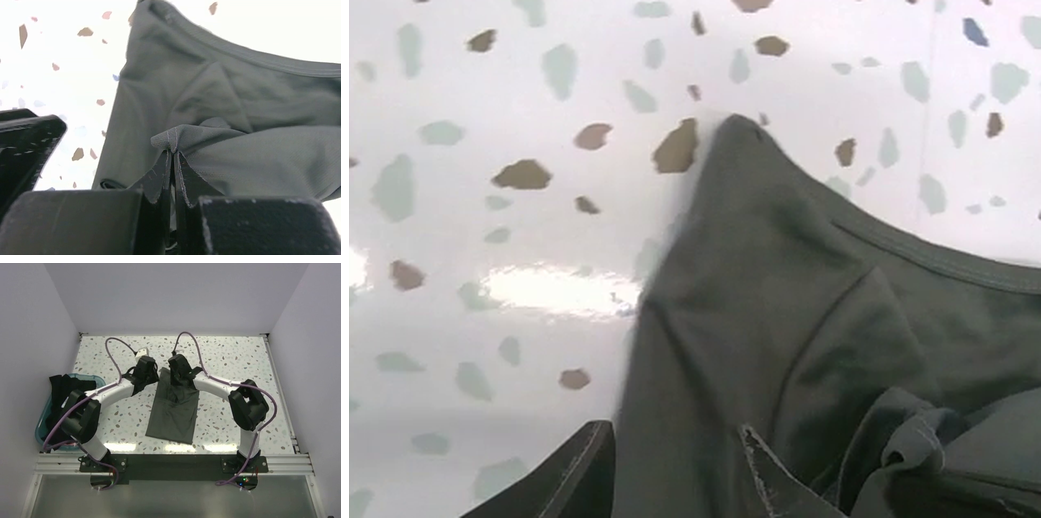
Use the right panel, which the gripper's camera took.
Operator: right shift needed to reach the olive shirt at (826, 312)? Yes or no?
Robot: yes
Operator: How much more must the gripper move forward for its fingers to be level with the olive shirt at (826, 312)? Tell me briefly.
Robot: 3.7 inches or so.
